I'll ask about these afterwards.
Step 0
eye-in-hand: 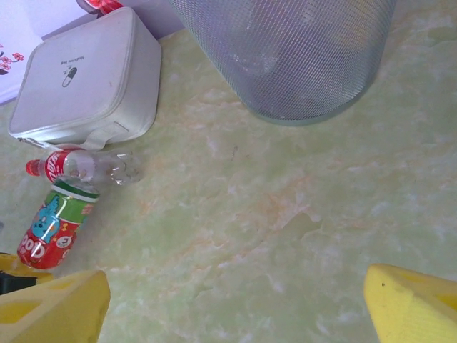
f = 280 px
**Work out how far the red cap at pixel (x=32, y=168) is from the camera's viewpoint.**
50.7 cm

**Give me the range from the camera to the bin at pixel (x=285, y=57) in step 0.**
27.2 cm

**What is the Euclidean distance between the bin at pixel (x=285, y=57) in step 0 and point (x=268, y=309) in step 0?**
27.8 cm

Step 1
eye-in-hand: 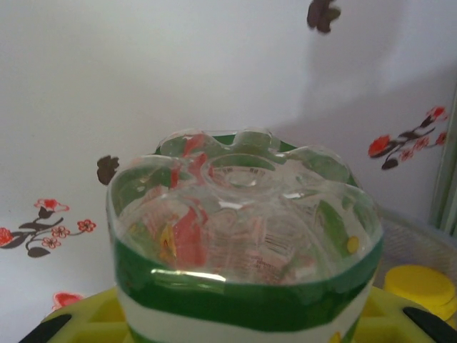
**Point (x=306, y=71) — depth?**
28.2 cm

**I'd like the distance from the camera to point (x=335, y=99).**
30.4 cm

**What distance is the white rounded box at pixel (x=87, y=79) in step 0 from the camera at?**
45.8 cm

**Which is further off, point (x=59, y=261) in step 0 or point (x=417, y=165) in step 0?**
point (x=59, y=261) in step 0

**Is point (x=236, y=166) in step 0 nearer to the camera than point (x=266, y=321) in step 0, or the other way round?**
point (x=266, y=321) in step 0

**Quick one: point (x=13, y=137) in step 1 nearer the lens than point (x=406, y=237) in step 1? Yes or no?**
no

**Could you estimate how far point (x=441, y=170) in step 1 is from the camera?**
39.2 cm

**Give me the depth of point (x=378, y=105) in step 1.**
31.9 cm

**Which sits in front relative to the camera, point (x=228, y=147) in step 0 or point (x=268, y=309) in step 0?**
point (x=268, y=309) in step 0

